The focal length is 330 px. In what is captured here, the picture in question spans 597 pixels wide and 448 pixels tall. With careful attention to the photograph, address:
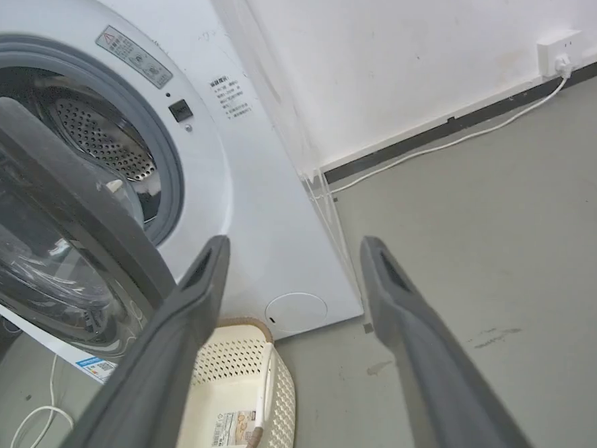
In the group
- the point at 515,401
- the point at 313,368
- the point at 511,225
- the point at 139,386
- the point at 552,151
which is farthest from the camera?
the point at 552,151

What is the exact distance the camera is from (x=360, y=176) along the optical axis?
1029 millimetres

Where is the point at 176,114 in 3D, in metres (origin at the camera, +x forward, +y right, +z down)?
(0.399, -0.151, -0.134)

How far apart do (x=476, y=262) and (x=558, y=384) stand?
24.3cm

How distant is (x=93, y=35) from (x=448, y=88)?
867 mm

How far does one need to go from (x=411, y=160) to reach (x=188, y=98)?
75.7 cm

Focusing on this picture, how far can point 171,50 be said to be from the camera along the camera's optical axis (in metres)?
0.341

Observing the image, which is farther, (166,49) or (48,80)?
(48,80)

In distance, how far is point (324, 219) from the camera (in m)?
0.508

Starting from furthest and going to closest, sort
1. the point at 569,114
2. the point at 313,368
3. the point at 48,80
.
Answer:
the point at 569,114
the point at 313,368
the point at 48,80

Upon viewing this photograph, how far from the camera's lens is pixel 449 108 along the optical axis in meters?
0.944

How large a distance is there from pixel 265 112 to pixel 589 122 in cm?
85.0

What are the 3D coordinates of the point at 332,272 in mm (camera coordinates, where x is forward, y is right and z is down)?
(545, 55, 80)

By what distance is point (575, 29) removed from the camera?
2.778ft

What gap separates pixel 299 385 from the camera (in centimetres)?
59.4

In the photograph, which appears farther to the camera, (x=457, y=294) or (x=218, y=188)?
(x=457, y=294)

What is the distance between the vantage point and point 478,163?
0.850 meters

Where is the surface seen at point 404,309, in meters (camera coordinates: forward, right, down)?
(0.080, 0.025, 0.021)

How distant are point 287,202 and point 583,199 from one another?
60.0 centimetres

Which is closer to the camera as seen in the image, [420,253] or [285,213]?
[285,213]

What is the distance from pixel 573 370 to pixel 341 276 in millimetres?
344

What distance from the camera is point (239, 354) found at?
0.605 meters

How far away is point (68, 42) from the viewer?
34.5cm
